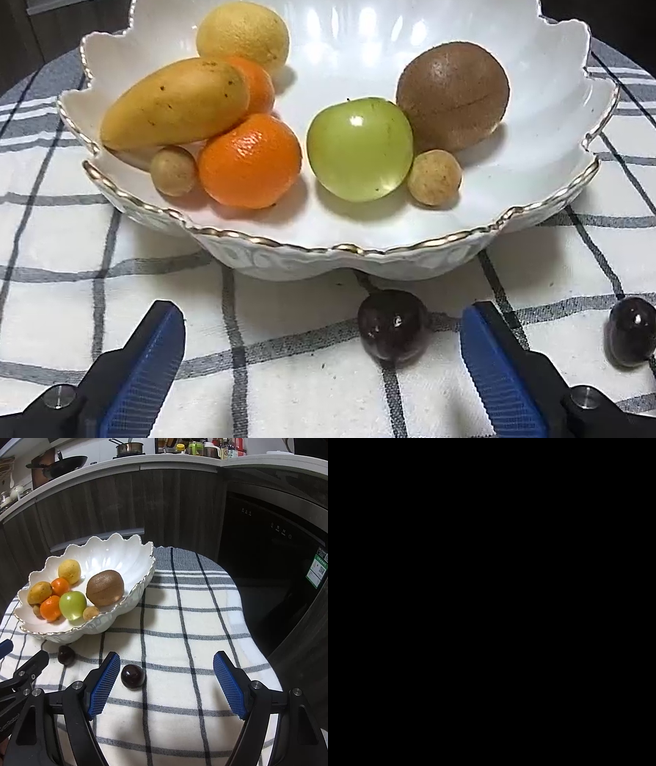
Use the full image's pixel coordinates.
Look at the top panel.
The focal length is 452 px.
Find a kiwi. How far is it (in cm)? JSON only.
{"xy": [453, 93], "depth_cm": 20.1}
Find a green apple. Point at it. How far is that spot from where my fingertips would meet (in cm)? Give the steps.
Where the fingertips would meet: at (321, 305), depth ≈ 13.1 cm
Green apple: at (361, 149), depth ≈ 18.6 cm
Ahead = object depth − fingertip depth = 18.6 − 13.1 = 5.5 cm
Right of the fingertips ≈ 1.6 cm
Down from the fingertips ≈ -5.1 cm
Total distance = √(ahead² + right² + down²) = √(5.5² + 1.6² + (-5.1)²) = 7.7 cm
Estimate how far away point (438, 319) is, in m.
0.177
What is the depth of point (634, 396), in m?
0.141
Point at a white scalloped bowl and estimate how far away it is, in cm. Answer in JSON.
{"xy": [387, 13], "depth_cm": 31.2}
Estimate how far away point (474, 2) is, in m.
0.282
